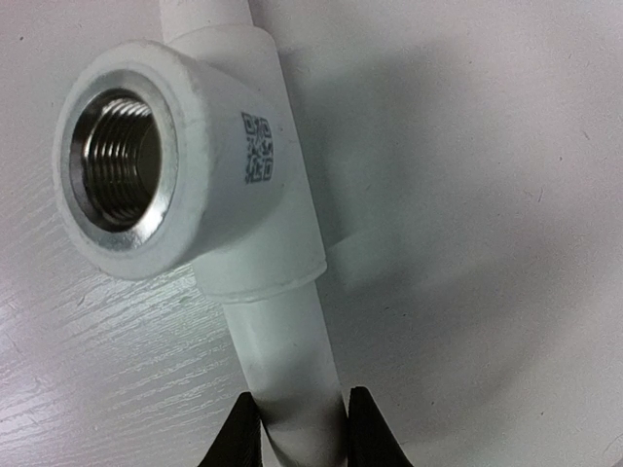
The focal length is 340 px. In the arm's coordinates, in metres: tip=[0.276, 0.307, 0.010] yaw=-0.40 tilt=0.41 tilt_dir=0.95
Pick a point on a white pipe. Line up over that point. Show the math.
White pipe: at (287, 360)
Spot straight below the gripper: (311, 401)
Offset right in the image ≈ -0.007 m
Offset up in the image ≈ 0.021 m
Image right, in the arm's axes = (cos(yaw), sin(yaw)) = (cos(-0.40), sin(-0.40)) = (0.921, -0.389)
Image up, in the arm's axes = (-sin(yaw), cos(yaw)) = (0.389, 0.921)
Move = offset right × image right + offset up × image up = -0.007 × (0.921, -0.389) + 0.021 × (0.389, 0.921) = (0.002, 0.022) m
Goal = tip + move = (0.276, 0.307) + (0.002, 0.022) = (0.278, 0.329) m
Length of the move = √(0.002² + 0.022²) = 0.022 m
Lined up already (within 0.02 m)? 0.022 ≥ 0.02, so no
